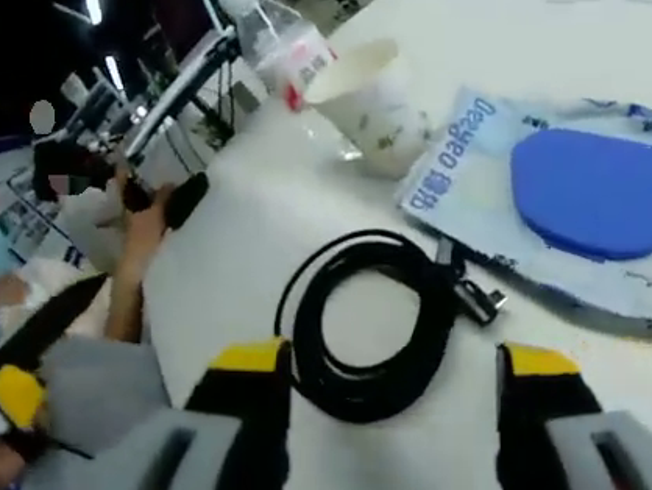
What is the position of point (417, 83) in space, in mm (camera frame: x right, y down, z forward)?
(85, -157, 281)

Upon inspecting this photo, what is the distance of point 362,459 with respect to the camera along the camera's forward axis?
5.55 inches

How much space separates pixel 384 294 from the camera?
184 millimetres

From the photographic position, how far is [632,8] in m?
0.14

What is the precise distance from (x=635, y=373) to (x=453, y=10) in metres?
0.46

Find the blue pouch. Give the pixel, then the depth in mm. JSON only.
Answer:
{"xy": [601, 197], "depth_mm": 111}

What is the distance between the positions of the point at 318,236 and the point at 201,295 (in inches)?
6.22

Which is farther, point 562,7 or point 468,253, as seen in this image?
point 562,7

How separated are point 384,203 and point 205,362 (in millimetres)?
205

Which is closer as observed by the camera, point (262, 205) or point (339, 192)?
point (339, 192)

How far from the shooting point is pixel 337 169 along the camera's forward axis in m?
0.28

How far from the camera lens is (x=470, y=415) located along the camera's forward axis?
4.77 inches

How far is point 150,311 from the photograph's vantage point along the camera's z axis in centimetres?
40.5

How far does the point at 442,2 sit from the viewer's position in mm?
372

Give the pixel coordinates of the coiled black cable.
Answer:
(376, 323)

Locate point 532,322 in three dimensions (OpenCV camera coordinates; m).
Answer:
(0.090, 0.038, 0.123)

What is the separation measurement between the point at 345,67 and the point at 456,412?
22.2cm

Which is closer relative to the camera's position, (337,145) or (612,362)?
(612,362)

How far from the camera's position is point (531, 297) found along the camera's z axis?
0.421ft
